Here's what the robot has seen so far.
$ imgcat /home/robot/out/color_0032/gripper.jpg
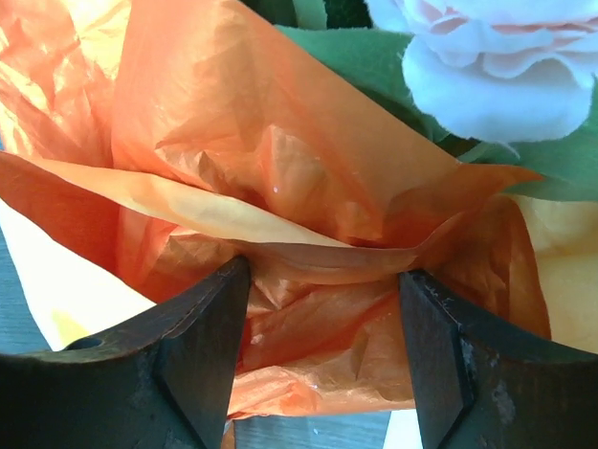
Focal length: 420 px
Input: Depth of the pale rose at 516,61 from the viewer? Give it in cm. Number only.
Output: 9.0
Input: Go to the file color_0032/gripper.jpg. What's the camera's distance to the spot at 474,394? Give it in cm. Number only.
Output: 7.0
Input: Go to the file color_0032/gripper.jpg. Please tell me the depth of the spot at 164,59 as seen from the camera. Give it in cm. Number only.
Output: 11.9
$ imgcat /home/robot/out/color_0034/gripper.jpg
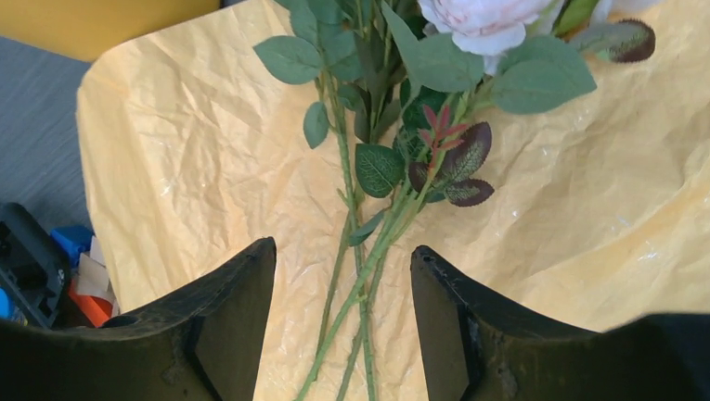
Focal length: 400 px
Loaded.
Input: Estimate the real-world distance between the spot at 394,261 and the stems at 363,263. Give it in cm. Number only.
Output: 2.4
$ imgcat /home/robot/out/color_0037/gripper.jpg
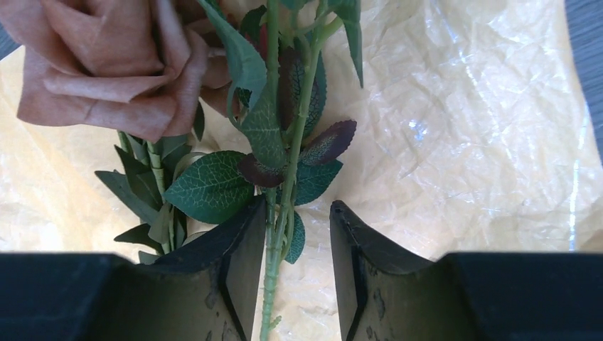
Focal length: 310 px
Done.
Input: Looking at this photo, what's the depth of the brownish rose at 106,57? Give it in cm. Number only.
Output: 8.3
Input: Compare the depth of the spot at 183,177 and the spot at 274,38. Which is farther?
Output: spot at 183,177
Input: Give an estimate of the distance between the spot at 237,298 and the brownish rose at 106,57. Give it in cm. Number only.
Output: 7.5
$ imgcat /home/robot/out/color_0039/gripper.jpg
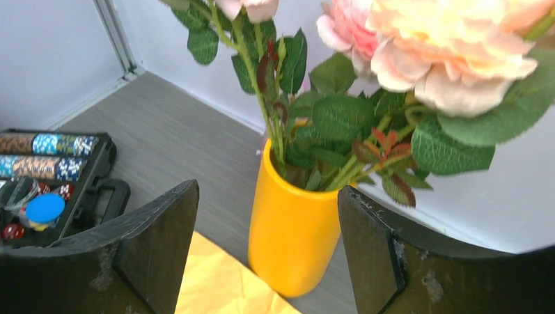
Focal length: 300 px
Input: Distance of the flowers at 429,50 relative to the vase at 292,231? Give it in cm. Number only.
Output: 21.0
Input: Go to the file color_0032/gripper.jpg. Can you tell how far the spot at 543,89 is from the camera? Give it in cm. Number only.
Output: 9.1
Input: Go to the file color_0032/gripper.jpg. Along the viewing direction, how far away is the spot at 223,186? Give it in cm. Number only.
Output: 12.8
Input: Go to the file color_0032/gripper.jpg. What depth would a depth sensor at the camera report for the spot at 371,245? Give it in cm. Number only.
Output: 12.3
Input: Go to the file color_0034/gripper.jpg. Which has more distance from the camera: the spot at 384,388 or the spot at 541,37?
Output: spot at 384,388
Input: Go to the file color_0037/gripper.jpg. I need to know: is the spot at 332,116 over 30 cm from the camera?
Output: no
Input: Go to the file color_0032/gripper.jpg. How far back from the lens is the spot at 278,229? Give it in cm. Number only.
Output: 12.2
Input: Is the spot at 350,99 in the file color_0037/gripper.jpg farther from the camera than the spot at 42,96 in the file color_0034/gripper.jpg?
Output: no
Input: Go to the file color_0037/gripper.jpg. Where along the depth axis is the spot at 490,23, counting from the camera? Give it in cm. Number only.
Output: 11.5
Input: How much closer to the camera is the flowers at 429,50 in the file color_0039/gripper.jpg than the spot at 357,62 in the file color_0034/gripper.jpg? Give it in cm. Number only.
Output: 15.8
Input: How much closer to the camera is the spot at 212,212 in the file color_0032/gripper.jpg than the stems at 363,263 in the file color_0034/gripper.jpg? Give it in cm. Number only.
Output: 17.2
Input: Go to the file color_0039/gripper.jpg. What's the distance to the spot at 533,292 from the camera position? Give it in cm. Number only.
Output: 4.3
